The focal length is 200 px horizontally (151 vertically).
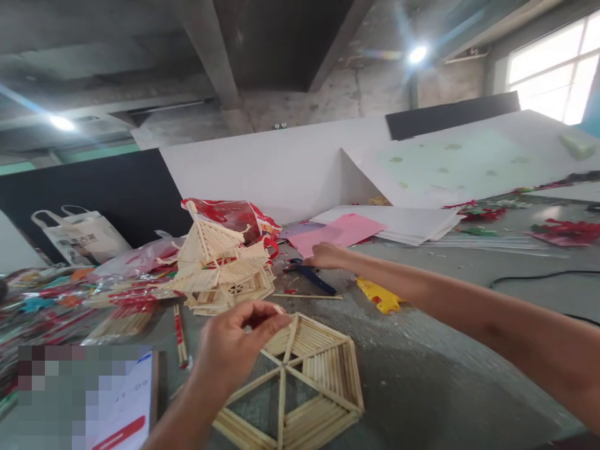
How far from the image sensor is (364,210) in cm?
85.0

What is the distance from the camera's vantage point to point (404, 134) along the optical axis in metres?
1.021

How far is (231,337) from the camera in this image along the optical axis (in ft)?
0.610

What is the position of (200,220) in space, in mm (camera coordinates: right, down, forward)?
(-200, -12, 386)

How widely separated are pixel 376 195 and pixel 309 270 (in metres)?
0.712

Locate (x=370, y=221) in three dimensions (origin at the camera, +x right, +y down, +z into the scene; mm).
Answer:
(243, -19, 692)

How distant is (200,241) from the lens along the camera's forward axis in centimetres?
36.4

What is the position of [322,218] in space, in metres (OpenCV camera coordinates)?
(0.103, -0.040, 0.898)

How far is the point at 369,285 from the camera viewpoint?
14.79 inches

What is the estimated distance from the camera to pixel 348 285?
417mm

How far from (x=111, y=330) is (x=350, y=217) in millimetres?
747

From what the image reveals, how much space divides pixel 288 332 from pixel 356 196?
2.988ft

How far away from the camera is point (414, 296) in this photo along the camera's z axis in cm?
25.8

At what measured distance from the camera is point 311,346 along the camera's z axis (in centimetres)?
28.6

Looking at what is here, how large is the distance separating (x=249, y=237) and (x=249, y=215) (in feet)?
0.365

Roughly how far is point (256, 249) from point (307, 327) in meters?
0.237

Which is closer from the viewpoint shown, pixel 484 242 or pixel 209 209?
pixel 484 242

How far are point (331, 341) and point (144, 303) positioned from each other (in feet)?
1.456

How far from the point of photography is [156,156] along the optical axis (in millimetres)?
830
